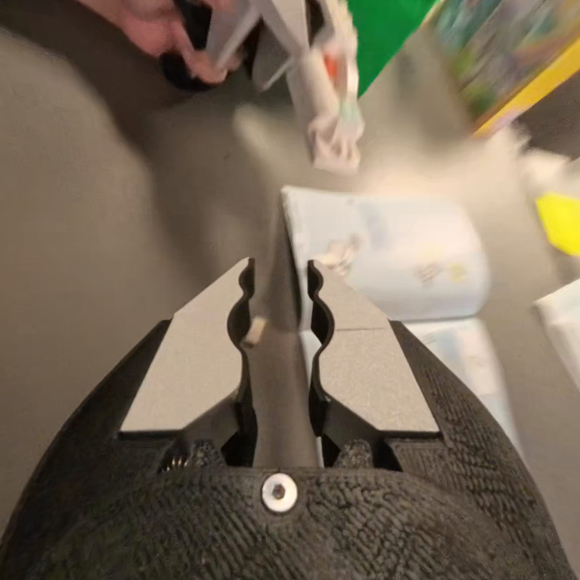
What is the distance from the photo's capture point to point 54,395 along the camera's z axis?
154mm

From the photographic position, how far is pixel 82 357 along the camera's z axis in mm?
163

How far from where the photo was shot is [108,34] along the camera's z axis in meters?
0.23

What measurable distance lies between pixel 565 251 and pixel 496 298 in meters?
0.16

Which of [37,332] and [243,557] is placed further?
[37,332]

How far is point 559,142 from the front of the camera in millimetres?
445

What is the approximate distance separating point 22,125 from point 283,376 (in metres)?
0.24

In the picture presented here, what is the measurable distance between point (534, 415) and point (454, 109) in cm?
36.7

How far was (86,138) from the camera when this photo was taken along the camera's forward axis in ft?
0.66

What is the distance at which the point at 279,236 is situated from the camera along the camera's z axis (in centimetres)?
23.3

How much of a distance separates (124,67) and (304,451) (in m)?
0.32

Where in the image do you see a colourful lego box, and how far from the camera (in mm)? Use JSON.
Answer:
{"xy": [524, 24], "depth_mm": 324}

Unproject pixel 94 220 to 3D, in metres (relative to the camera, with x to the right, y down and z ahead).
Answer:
(-0.128, -0.045, 0.187)

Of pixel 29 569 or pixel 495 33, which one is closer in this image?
pixel 29 569

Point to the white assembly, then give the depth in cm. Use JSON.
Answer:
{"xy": [334, 127], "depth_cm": 13.1}

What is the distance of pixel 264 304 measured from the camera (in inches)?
8.32

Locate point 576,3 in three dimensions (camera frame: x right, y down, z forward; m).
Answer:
(0.271, -0.272, 0.287)

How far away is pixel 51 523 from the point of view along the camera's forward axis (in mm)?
49
